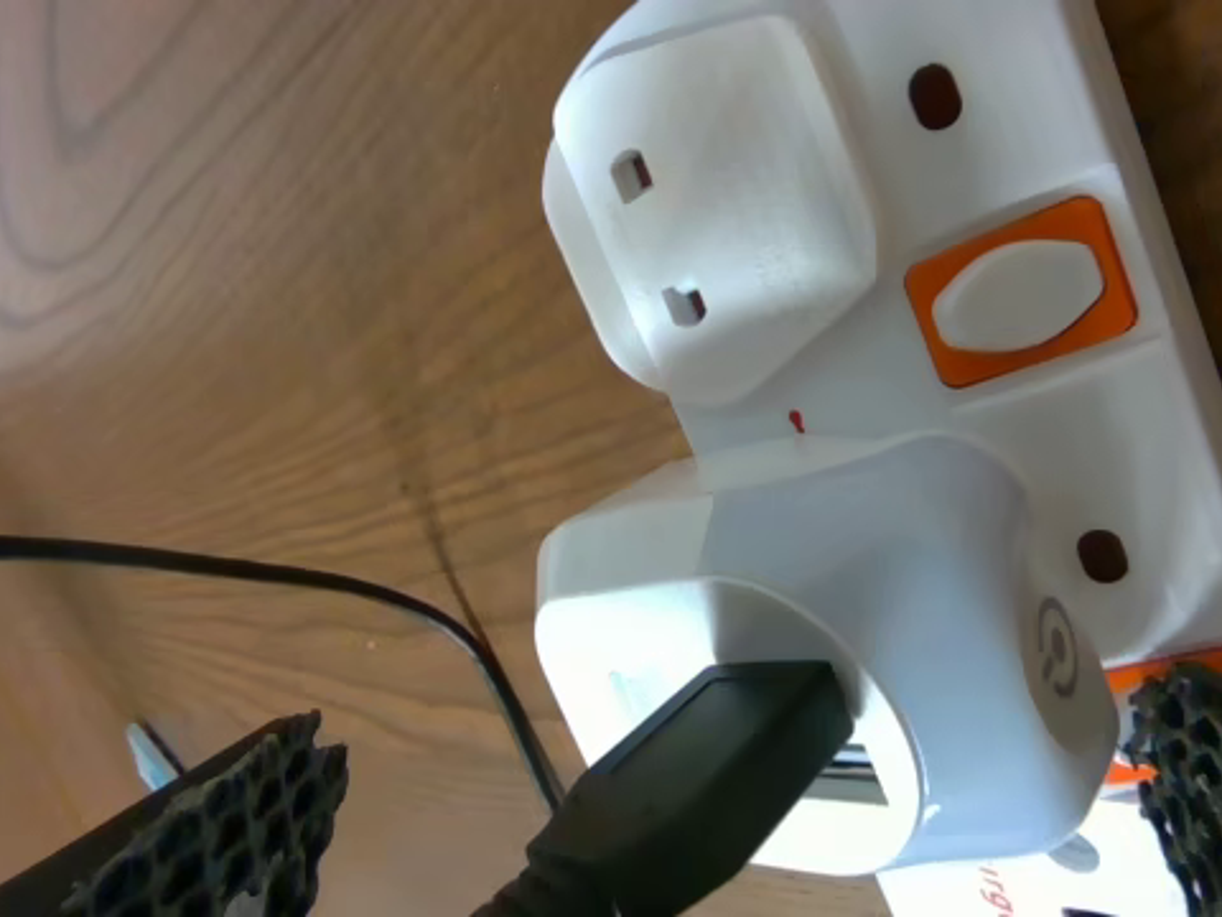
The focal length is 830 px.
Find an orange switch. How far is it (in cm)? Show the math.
Position in the image: (1019, 286)
Edges: (996, 231), (1045, 360)
Size in pixels = sqrt((1045 - 996)**2 + (360 - 231)**2) = 138 px
Physical size ~ 1.5 cm
Distance from the camera = focal length * physical size / size in pixels = 830 * 1.5 / 138 = 9.0 cm
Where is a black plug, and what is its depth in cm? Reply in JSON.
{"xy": [688, 752], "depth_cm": 7.0}
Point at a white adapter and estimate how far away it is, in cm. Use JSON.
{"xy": [917, 612], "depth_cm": 7.4}
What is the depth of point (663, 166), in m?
0.104
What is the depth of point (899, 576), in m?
0.075
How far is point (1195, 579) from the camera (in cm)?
9.2
